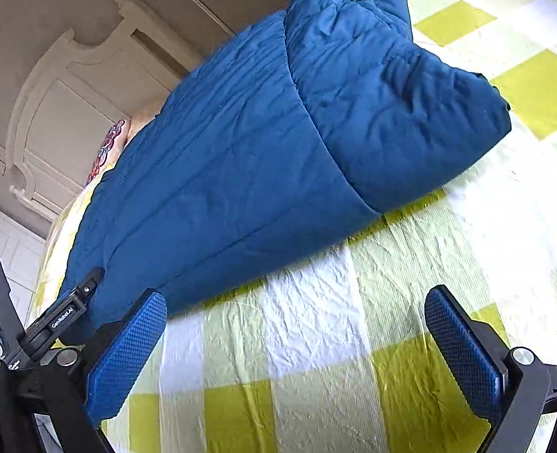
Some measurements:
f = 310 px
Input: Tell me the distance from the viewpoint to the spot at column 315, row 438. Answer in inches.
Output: 5 in from the camera.
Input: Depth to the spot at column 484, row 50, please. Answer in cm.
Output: The camera is 14 cm from the spot at column 484, row 50.
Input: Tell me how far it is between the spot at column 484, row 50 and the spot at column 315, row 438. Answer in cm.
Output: I get 24 cm.
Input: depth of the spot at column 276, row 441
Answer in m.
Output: Roughly 0.12 m.
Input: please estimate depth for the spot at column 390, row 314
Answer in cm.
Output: Its depth is about 12 cm.
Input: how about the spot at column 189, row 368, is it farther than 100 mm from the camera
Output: yes
